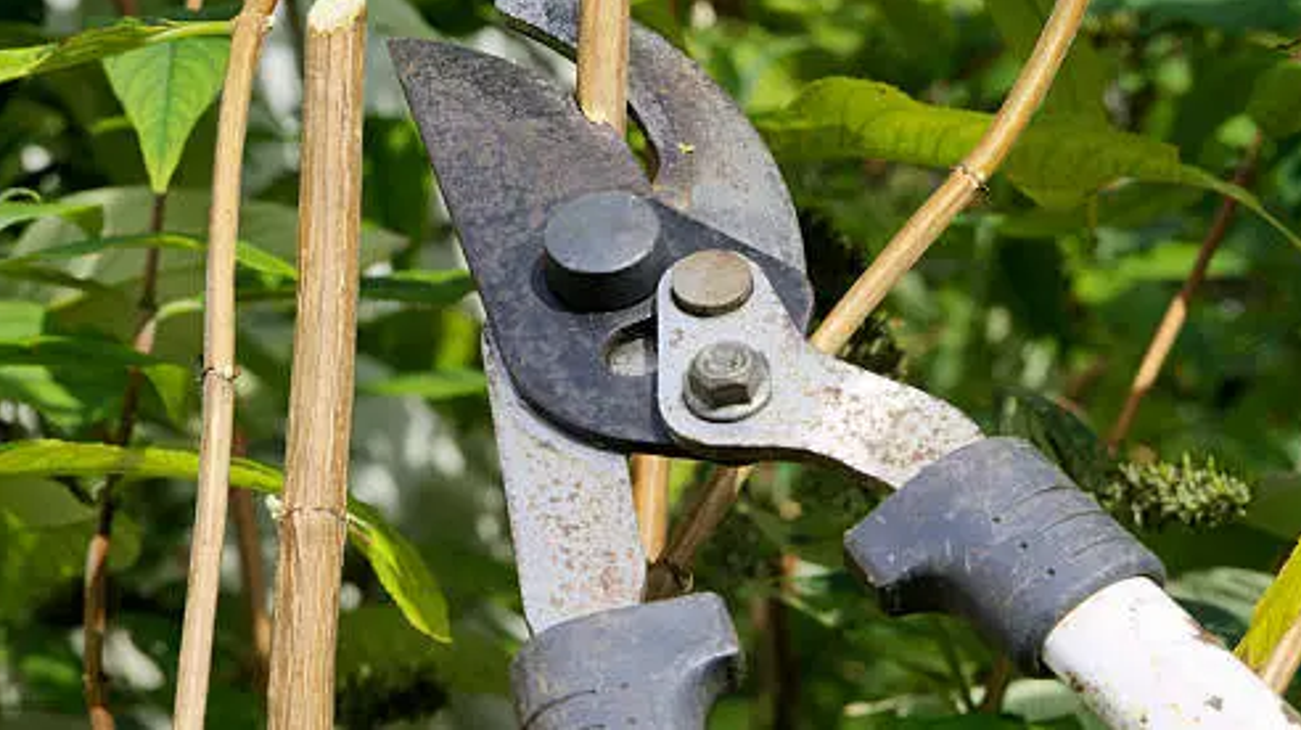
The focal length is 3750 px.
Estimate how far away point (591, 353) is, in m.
0.789
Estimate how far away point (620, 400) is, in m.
0.783
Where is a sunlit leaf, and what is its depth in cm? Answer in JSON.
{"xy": [252, 477], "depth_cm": 86.8}
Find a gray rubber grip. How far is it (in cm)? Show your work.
Position in the image: (995, 546)
Endpoints: (847, 535), (1159, 559)
Span in pixels = sqrt((1159 - 847)**2 + (559 - 535)**2) = 313 px
Real span ~ 6.1 cm
Distance from the camera = focal length * real span / span in pixels = 3750 * 6.1 / 313 = 73.1 cm
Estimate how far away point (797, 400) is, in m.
0.769
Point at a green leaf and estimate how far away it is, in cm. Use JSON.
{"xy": [958, 130], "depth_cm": 92.4}
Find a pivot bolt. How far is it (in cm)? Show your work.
Position in the image: (604, 252)
Endpoints: (564, 300), (643, 199)
Span in pixels = sqrt((643 - 564)**2 + (300 - 199)**2) = 128 px
Real span ~ 2.7 cm
Distance from the camera = focal length * real span / span in pixels = 3750 * 2.7 / 128 = 79.1 cm
